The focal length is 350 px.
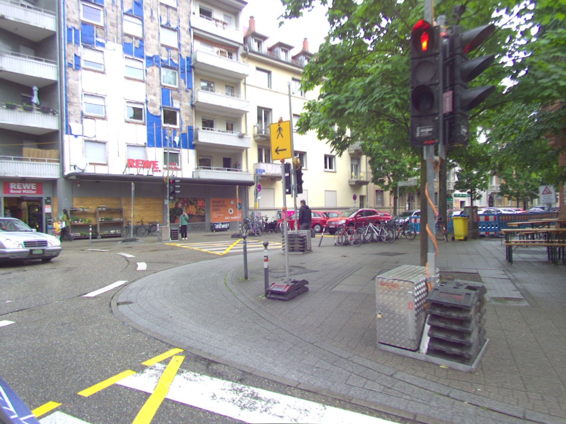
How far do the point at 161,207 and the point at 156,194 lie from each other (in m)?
0.86

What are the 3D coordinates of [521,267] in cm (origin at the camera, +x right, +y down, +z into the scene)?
(553, 125, 827)

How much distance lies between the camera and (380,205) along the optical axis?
40.2m

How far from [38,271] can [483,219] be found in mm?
17562

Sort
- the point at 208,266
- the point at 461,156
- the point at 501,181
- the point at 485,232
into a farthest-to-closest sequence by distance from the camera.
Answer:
the point at 501,181 > the point at 461,156 > the point at 485,232 > the point at 208,266

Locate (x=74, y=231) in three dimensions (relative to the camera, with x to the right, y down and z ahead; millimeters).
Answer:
(-12130, 1140, 20405)

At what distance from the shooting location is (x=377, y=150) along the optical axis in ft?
50.0

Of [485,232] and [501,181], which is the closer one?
[485,232]

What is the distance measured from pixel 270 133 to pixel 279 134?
0.18 m

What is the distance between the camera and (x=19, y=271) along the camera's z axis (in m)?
9.47

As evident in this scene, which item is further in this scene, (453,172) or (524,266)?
(453,172)

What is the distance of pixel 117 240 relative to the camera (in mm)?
20644

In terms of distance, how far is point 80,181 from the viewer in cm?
1920

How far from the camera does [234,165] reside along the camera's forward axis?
2901 cm

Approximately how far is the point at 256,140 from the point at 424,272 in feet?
73.4

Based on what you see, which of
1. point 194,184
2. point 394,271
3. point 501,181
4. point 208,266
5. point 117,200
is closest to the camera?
point 394,271

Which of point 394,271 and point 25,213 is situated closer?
point 394,271

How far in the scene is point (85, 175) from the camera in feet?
62.5

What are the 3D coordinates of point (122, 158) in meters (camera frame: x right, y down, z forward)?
(-10.19, -3.31, 22.33)

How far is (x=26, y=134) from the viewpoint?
20.6 m

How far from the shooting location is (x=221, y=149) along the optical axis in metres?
26.9

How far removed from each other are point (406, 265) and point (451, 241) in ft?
25.5

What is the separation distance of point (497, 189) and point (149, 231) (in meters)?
58.8
